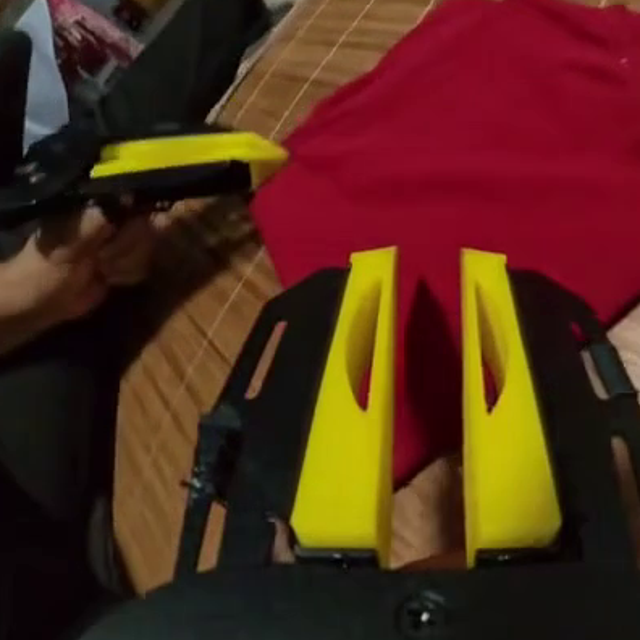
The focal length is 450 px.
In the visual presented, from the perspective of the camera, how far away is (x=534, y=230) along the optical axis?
185 millimetres

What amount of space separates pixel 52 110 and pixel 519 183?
1284 mm

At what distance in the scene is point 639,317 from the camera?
0.516ft

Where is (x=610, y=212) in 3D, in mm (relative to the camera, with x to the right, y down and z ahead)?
(124, -46, 164)

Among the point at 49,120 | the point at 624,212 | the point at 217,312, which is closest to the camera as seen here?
the point at 624,212

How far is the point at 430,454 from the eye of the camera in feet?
0.666

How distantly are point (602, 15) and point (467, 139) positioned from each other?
10.5 cm

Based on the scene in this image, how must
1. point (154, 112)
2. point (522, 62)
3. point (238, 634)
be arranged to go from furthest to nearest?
point (154, 112), point (522, 62), point (238, 634)

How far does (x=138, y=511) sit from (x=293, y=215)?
283mm

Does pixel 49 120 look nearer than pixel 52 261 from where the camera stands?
No

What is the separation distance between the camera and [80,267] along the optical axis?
0.281m

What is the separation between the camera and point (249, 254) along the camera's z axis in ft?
1.098

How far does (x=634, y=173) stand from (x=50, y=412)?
0.470 metres

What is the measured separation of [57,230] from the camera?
0.847ft

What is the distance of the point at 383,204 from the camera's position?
243 millimetres

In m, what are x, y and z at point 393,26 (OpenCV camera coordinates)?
(0.049, -0.236, 0.315)

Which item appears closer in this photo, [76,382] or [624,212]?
[624,212]

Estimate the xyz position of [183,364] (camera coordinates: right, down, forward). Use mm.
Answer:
(-109, 35, 357)

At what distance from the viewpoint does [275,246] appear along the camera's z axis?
0.280 metres

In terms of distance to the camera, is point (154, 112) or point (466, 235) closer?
point (466, 235)

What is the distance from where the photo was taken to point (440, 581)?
0.050m

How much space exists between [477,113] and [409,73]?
0.067 m

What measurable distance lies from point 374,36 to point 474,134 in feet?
0.587
